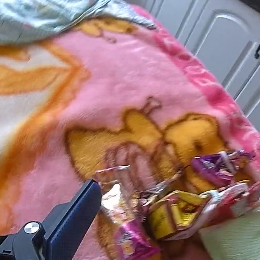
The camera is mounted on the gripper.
the wrappers at 173,199 depth estimate: 5.9 in.
closest between the spot at 128,250 and the spot at 135,74: The spot at 128,250.
the spot at 74,68 or the spot at 195,172 farther away: The spot at 74,68.
depth order the spot at 123,172 vs the spot at 91,238 - farther: The spot at 123,172.
measured depth of the spot at 91,169: 8.1 in.
